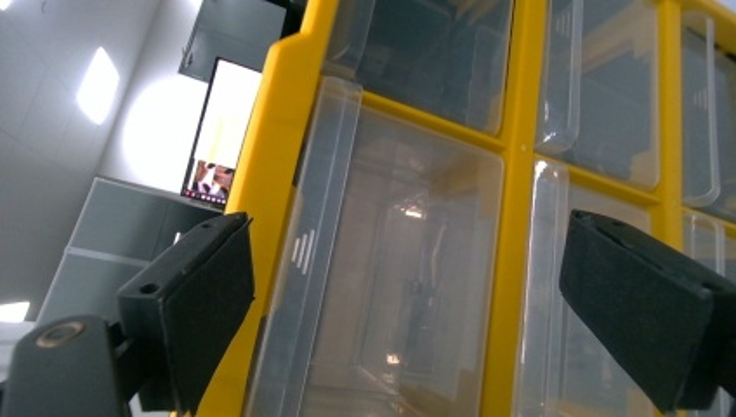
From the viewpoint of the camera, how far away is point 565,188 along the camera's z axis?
0.154 m

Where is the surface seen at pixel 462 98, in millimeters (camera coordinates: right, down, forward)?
(40, -45, 156)

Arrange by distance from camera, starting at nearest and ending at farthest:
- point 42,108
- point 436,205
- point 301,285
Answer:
1. point 301,285
2. point 436,205
3. point 42,108

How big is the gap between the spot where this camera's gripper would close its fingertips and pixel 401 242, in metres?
0.027

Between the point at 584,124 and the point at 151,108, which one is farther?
the point at 151,108

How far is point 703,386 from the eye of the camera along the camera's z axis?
0.063 meters

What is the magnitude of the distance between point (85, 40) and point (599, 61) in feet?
11.701

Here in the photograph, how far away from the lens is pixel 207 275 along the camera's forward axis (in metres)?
0.072

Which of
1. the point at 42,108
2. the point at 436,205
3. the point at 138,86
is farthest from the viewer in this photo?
the point at 138,86

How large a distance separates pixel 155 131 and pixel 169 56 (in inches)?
28.11

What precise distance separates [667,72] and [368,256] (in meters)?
0.196

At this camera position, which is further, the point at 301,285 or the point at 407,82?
the point at 407,82

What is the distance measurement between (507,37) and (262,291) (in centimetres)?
15.3

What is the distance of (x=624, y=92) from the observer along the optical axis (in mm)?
198

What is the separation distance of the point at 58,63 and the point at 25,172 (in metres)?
0.781

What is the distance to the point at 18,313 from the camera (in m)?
2.753

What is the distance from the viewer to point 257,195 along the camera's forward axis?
0.115 m

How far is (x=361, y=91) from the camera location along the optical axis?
125mm

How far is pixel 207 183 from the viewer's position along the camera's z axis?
5.144 ft

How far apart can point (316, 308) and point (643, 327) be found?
0.080 meters

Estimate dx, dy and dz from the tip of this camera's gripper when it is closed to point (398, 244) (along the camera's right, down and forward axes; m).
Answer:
(0.001, 0.007, 0.026)

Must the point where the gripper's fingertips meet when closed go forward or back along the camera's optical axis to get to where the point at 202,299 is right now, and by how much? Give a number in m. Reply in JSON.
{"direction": "back", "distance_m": 0.042}

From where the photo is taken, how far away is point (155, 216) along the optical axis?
179.6cm

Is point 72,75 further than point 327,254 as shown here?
Yes

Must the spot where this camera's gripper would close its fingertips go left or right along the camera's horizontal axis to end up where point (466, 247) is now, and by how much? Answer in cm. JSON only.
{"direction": "right", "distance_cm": 2.7}

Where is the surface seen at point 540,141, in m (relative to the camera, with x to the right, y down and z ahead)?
(0.073, -0.028, 0.157)

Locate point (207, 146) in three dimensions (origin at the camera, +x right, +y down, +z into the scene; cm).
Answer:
(-66.8, -25.5, 156.7)
